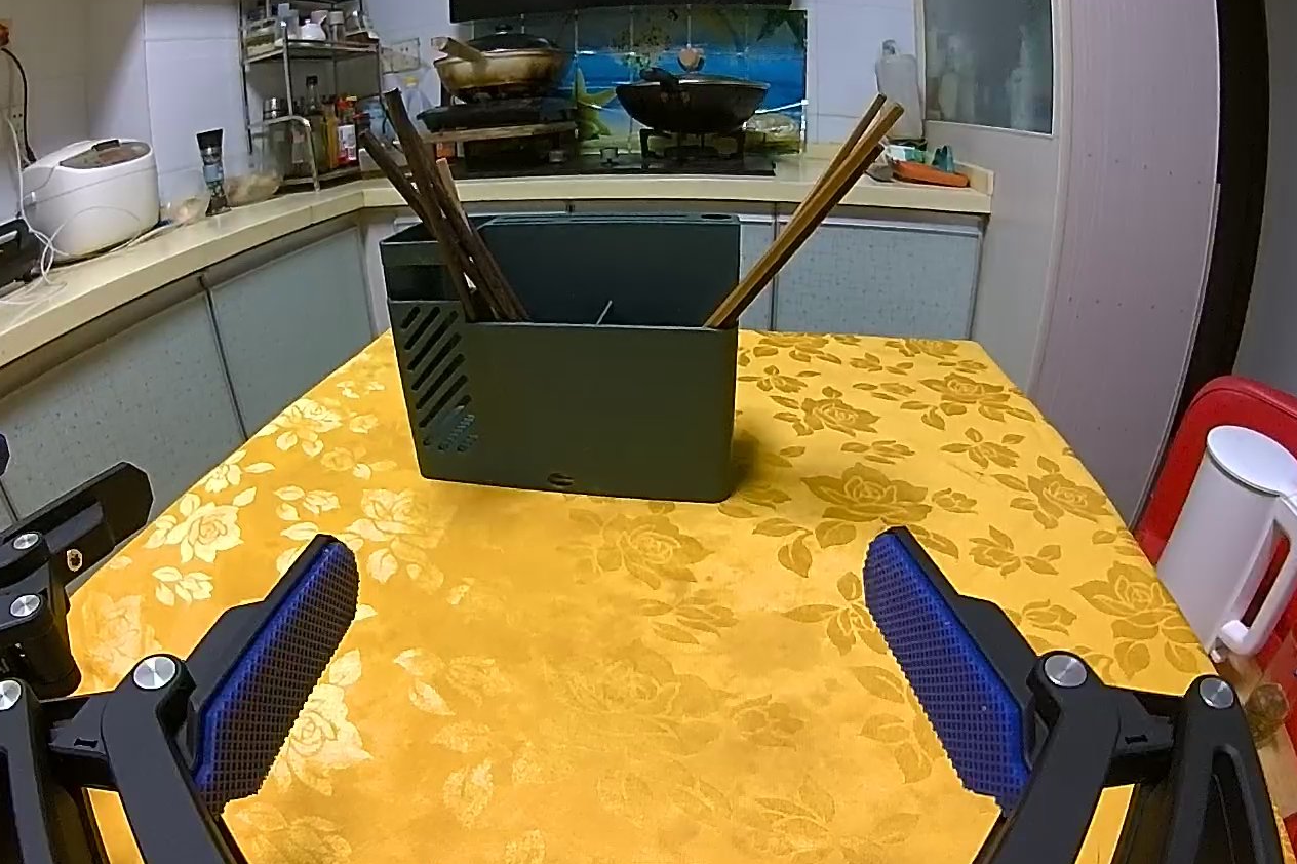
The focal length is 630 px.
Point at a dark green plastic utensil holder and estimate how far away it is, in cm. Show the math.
Location: (606, 393)
Edges: (560, 214), (560, 491)
Size in the image = 491 - 214 = 277 px
Physical size ~ 17.2 cm
Depth = focal length * physical size / size in the image = 630 * 17.2 / 277 = 39.1 cm
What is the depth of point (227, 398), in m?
0.86
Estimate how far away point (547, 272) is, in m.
0.39
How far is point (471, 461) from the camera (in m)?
0.40
